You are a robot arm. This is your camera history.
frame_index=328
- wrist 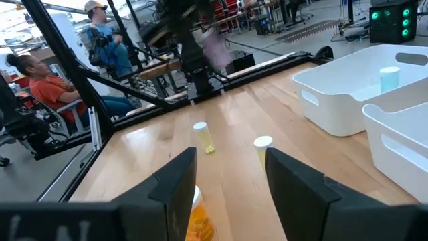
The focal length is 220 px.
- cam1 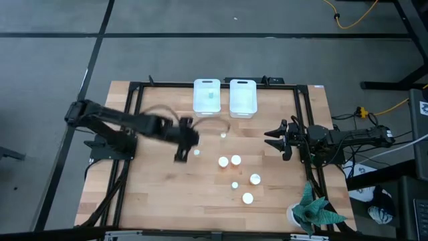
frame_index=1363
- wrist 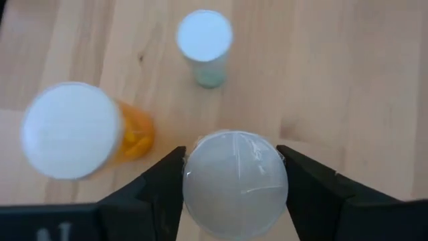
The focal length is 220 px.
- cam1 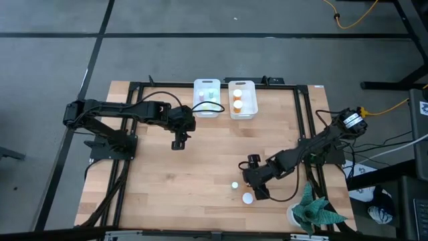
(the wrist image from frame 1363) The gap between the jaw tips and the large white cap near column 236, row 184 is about three centimetres.
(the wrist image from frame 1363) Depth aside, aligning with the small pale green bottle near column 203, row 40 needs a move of one centimetre to the left and five centimetres up.
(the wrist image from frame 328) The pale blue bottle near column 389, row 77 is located thirty-seven centimetres from the end effector's fingertips.
